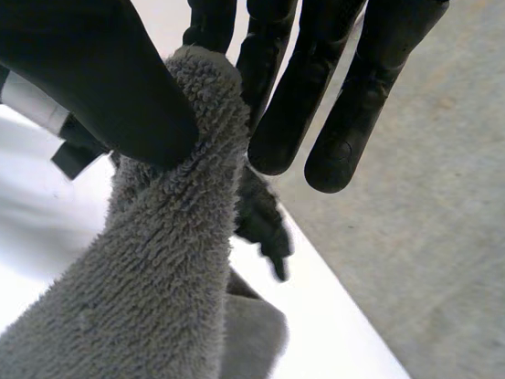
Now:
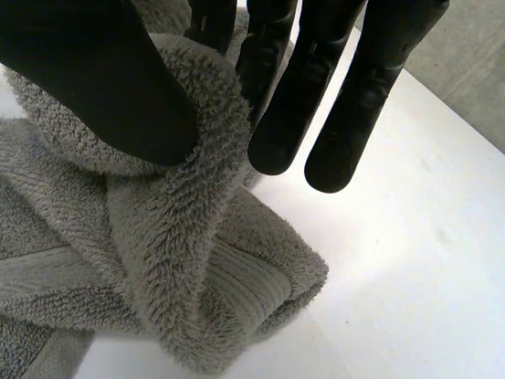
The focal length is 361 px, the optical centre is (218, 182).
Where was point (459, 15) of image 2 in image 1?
[400, 270]
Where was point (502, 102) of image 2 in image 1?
[435, 362]
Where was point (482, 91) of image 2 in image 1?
[418, 345]
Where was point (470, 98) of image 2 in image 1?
[409, 348]
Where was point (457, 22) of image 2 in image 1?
[397, 276]
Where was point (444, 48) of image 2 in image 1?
[387, 295]
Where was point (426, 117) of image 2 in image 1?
[368, 366]
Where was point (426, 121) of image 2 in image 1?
[368, 372]
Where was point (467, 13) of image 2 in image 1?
[405, 271]
